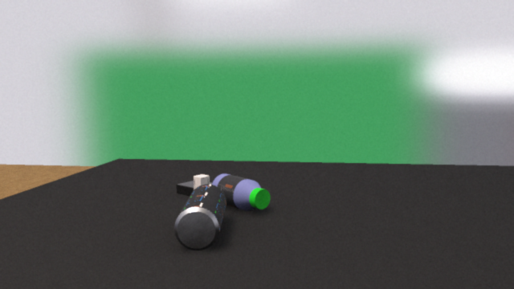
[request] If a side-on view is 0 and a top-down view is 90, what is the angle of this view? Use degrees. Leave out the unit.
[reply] 8
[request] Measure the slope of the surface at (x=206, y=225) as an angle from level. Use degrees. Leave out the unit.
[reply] 90
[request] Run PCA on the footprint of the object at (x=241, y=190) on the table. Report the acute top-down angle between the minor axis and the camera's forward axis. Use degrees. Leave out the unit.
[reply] 51
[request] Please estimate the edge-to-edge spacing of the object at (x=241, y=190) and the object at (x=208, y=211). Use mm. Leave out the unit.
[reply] 33
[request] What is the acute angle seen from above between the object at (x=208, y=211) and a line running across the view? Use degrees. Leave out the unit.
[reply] 90
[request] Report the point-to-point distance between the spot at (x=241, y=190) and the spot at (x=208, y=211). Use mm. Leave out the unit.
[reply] 162
